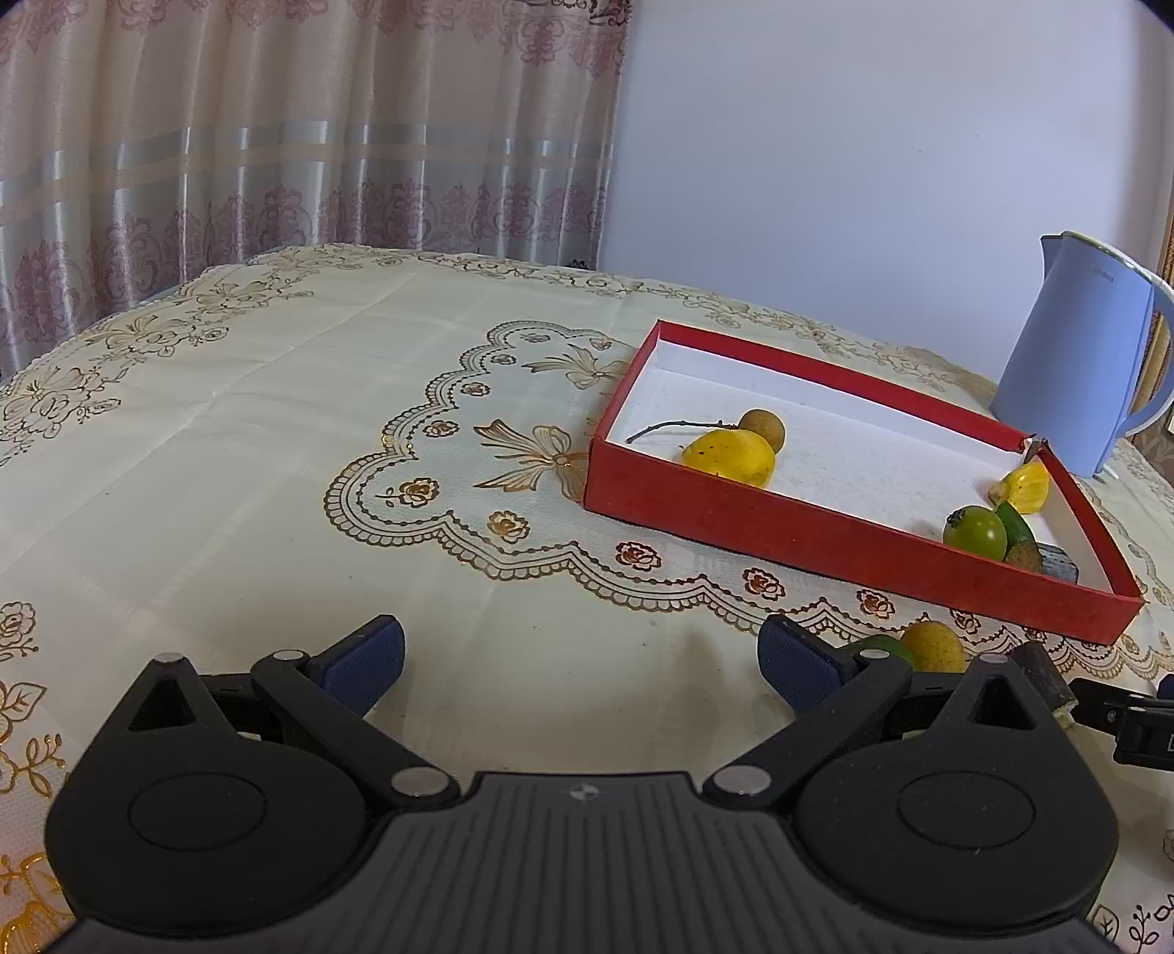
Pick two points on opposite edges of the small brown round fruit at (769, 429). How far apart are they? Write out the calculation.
Real size ≈ 2.6 cm
Opposite edges: (745, 412), (785, 440)
Size in pixels = √((785 − 745)² + (440 − 412)²) = 49 px
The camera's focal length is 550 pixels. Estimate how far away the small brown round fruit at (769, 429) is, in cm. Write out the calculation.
Distance = focal length × real size ÷ size in pixels = 550 × 2.6 ÷ 49 = 29.2 cm
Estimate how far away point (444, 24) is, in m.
0.669
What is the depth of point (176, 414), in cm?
25.1
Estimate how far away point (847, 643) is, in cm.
18.9
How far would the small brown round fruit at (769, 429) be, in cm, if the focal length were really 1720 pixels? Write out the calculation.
Distance = focal length × real size ÷ size in pixels = 1720 × 2.6 ÷ 49 = 91.3 cm
